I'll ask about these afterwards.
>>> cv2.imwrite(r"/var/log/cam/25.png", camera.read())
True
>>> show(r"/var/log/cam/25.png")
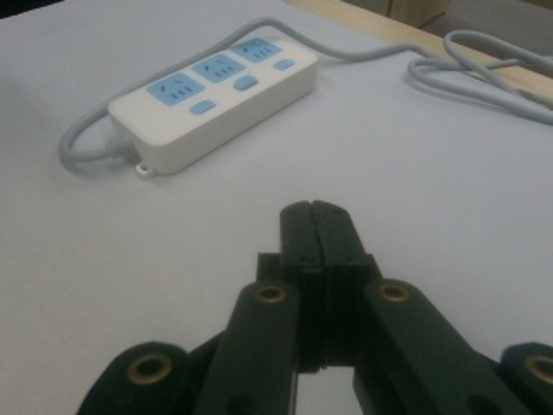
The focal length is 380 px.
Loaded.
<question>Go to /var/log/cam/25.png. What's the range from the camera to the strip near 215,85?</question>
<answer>28.8 cm</answer>
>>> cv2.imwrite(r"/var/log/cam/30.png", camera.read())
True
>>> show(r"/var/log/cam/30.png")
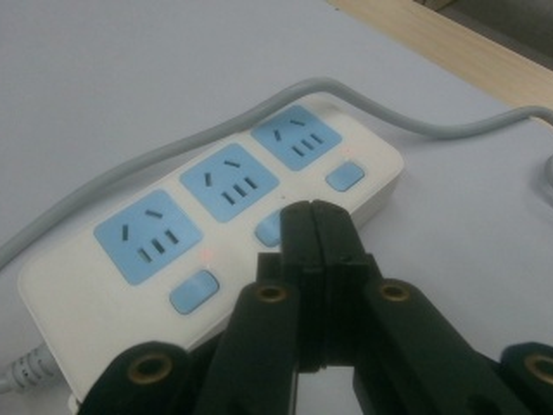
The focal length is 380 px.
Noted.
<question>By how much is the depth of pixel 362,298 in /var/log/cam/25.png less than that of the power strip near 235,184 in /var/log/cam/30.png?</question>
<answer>9.6 cm</answer>
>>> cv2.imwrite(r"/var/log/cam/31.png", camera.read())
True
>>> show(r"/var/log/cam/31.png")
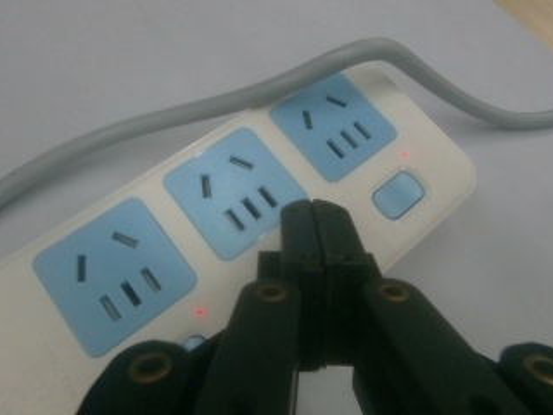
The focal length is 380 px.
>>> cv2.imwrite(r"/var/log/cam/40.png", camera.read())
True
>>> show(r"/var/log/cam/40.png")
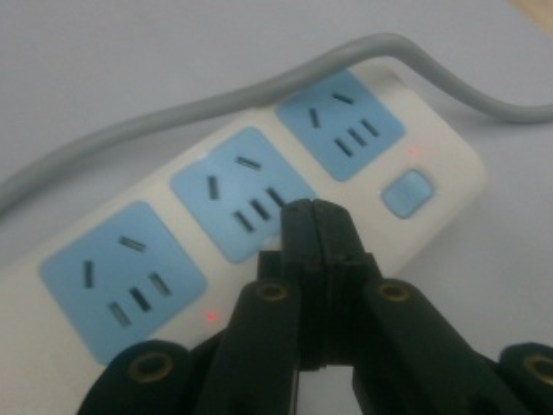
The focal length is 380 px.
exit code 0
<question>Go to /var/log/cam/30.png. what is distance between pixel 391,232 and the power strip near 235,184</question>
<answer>8.3 cm</answer>
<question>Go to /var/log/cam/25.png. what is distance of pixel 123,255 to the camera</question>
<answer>22.3 cm</answer>
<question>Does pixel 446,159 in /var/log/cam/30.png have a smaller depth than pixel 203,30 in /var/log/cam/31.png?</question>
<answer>no</answer>
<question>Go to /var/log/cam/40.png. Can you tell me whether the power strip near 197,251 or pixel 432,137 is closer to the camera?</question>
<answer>the power strip near 197,251</answer>
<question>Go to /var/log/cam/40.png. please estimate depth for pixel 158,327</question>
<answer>10.0 cm</answer>
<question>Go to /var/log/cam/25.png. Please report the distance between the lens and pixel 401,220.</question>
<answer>24.2 cm</answer>
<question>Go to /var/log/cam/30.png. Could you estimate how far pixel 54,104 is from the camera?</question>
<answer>23.5 cm</answer>
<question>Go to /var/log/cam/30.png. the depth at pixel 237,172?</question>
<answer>17.3 cm</answer>
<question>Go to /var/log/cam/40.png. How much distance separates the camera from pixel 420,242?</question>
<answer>11.8 cm</answer>
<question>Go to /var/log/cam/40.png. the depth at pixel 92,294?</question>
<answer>10.1 cm</answer>
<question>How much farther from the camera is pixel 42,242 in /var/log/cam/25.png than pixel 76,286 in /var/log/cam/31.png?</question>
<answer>12.5 cm</answer>
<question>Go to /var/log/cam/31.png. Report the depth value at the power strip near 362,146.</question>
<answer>12.8 cm</answer>
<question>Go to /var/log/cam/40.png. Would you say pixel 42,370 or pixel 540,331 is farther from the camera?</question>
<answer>pixel 540,331</answer>
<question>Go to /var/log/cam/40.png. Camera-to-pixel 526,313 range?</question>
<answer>14.4 cm</answer>
